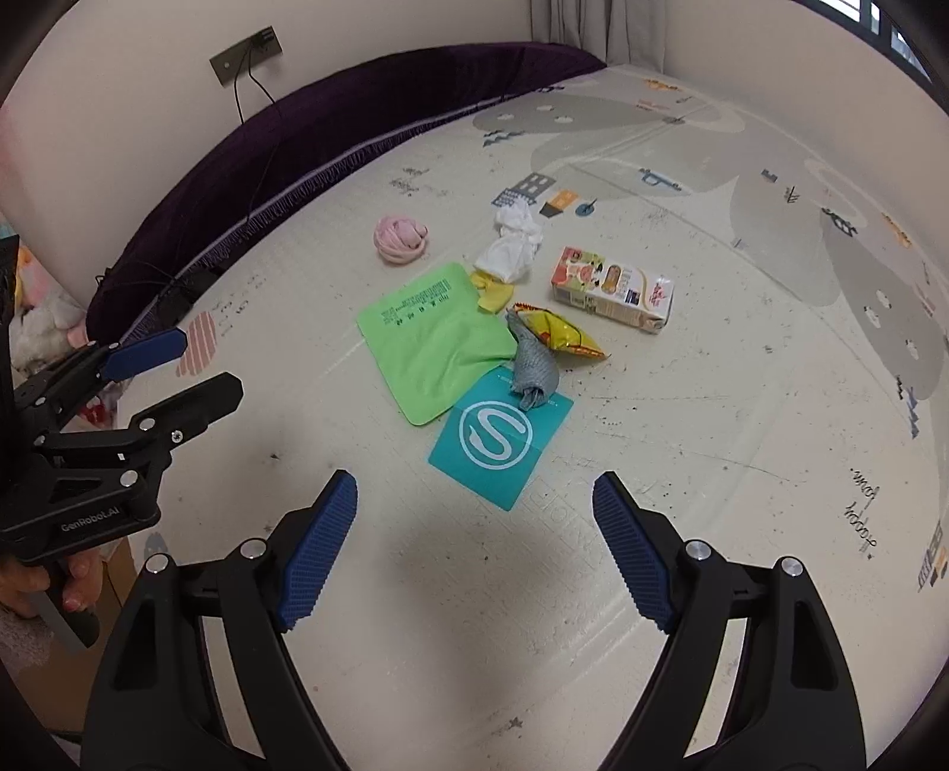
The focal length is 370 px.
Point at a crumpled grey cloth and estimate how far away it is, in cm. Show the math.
Position in the image: (534, 371)
Edge pixels: (513, 361), (554, 358)
Apparent span = √((554 - 513)² + (361 - 358)²) = 41 px
Real span ≈ 3.7 cm
Depth = focal length · real span / apparent span = 370 · 3.7 / 41 = 33.4 cm
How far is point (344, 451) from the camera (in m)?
0.34
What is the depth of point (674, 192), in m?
0.43
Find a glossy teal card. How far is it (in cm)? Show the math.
Position in the image: (505, 439)
Edge pixels: (455, 406), (540, 457)
Apparent span = √((540 - 455)² + (457 - 406)²) = 99 px
Real span ≈ 8.6 cm
Depth = focal length · real span / apparent span = 370 · 8.6 / 99 = 32.1 cm
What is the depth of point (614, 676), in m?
0.21
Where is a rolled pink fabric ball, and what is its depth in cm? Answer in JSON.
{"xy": [401, 238], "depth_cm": 41.1}
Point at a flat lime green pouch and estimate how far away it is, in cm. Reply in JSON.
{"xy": [427, 344], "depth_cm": 38.4}
